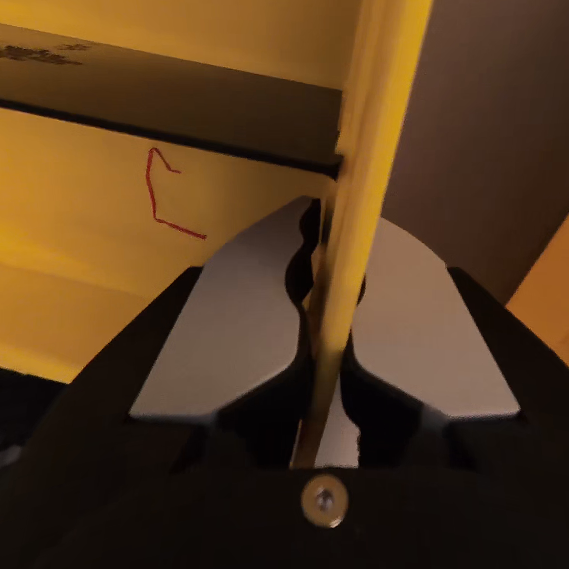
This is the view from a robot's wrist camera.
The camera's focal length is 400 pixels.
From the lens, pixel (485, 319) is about eight centimetres away.
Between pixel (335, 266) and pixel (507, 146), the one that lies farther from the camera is pixel (507, 146).
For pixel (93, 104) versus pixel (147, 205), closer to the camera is pixel (93, 104).
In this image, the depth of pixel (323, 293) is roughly nine centimetres.
